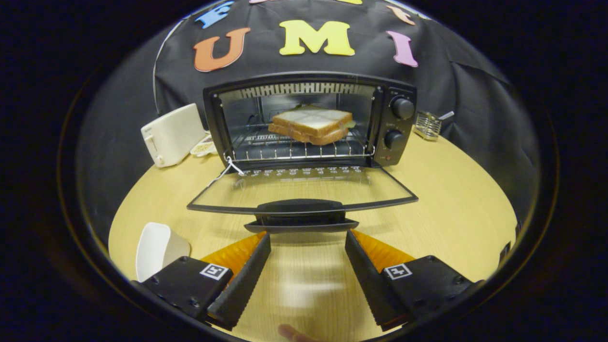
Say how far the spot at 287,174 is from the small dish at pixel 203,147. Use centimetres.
About 27.8 cm.

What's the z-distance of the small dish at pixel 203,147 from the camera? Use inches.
About 14.3 in.

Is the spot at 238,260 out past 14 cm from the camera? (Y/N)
N.

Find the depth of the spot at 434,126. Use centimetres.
About 37.4 cm.

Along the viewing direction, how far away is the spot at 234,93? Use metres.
About 0.224 m.

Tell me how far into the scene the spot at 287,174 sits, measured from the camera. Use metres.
About 0.279 m.

